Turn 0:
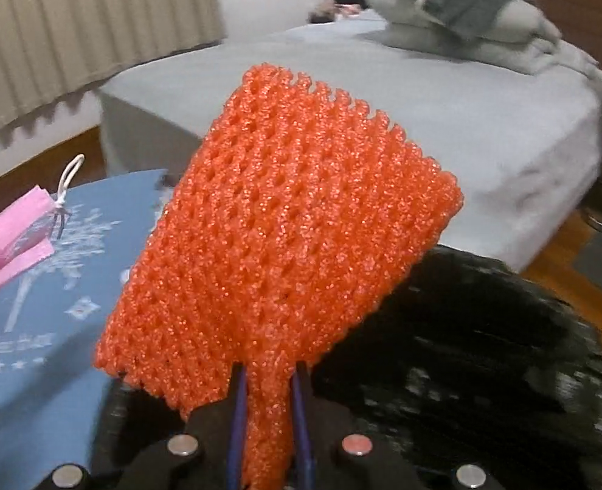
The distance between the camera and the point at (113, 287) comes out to 321 mm.
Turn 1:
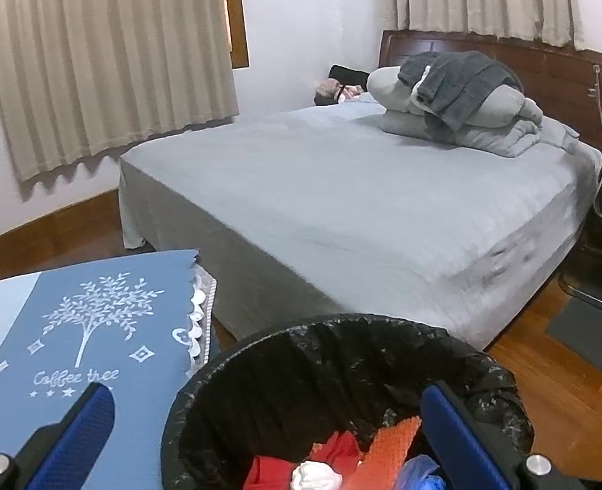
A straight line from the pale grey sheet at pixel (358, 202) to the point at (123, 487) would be 784 mm long.
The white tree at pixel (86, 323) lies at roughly 481 mm from the camera.
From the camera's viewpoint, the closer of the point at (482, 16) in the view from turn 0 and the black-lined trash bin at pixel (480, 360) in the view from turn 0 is the black-lined trash bin at pixel (480, 360) in the view from turn 0.
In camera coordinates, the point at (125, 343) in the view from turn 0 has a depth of 128 mm.
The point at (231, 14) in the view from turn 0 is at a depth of 2192 mm.
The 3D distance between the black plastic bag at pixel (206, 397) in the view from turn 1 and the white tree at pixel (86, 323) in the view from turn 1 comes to 258 mm.
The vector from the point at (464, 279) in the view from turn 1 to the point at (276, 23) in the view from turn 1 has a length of 2613 mm.
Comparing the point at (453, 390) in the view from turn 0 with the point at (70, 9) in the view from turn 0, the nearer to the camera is the point at (453, 390) in the view from turn 0.
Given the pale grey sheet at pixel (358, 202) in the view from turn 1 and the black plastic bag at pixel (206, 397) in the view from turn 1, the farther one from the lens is the pale grey sheet.
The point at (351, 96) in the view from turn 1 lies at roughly 2697 mm from the camera.
